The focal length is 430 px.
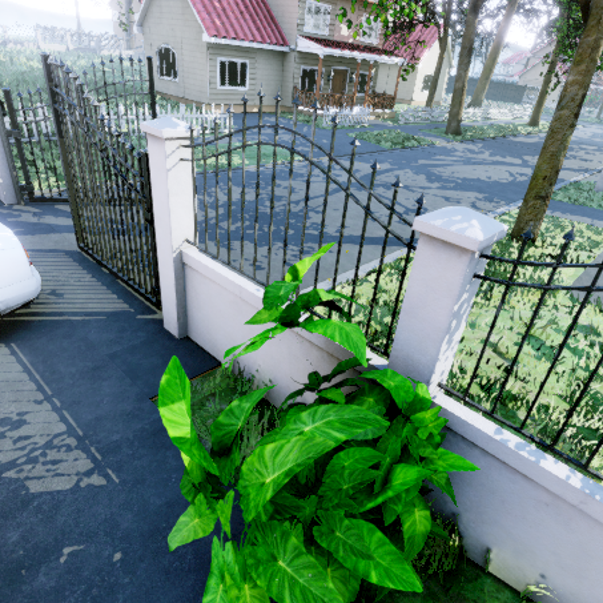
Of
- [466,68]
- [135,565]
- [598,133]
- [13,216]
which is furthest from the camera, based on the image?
[598,133]

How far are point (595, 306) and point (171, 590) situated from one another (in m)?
7.18

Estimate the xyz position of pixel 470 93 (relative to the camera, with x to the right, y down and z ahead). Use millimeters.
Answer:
(25226, -30842, 63467)

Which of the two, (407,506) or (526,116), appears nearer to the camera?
(407,506)

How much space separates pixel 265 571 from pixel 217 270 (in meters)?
3.32

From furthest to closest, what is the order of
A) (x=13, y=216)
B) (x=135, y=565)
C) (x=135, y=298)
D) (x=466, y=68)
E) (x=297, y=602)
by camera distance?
(x=466, y=68), (x=13, y=216), (x=135, y=298), (x=135, y=565), (x=297, y=602)

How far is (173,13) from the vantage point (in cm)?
2184

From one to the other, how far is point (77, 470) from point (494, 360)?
4.75 metres

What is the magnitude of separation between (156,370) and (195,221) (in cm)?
178

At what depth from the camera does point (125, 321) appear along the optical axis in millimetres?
5809

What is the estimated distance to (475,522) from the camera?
10.5ft

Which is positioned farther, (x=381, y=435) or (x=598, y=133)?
(x=598, y=133)

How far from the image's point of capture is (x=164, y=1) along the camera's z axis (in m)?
22.1

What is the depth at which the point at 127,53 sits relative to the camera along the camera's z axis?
187ft

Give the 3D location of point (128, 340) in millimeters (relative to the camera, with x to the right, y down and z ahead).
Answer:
(-2188, 495, 5455)

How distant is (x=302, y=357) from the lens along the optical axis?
160 inches

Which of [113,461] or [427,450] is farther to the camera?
[113,461]

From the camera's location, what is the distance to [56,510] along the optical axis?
135 inches

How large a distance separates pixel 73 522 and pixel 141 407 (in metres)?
1.28

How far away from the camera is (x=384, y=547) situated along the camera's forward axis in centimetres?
240

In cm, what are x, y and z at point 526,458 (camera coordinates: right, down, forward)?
(148, 103, 273)

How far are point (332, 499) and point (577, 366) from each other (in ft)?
14.9

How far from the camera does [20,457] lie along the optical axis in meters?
3.84
